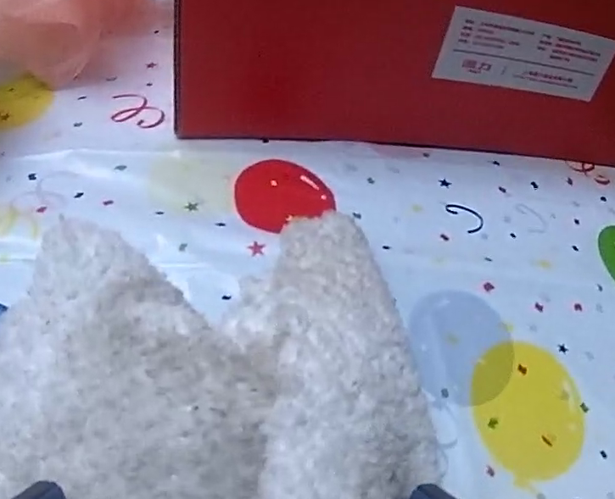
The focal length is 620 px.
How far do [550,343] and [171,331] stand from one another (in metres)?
0.14

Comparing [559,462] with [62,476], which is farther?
[559,462]

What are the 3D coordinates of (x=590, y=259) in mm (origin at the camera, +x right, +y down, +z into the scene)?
(119, 1, 248)

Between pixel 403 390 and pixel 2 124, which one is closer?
pixel 403 390

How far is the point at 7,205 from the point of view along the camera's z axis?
0.723ft

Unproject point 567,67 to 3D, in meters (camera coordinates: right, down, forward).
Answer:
(0.112, -0.081, 0.248)

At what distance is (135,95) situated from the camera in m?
0.28

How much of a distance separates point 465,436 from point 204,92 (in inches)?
6.29

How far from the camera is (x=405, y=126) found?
0.27 metres

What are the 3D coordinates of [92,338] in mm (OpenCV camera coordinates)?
(-56, 22, 157)

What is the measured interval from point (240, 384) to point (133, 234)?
9.6 centimetres

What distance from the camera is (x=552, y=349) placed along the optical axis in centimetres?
21.2

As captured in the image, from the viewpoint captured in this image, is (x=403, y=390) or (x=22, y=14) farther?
(x=22, y=14)

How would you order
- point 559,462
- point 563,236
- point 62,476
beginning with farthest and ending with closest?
point 563,236 > point 559,462 > point 62,476

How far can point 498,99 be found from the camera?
0.857ft

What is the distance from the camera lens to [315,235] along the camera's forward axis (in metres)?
0.18

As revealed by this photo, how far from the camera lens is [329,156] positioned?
0.866 ft

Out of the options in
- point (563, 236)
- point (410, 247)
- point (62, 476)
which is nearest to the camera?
point (62, 476)

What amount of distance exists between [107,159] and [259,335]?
12.8 centimetres

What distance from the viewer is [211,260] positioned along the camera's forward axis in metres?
0.21

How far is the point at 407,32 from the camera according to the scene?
231 mm

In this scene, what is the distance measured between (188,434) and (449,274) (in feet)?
0.41

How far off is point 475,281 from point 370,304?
0.08m
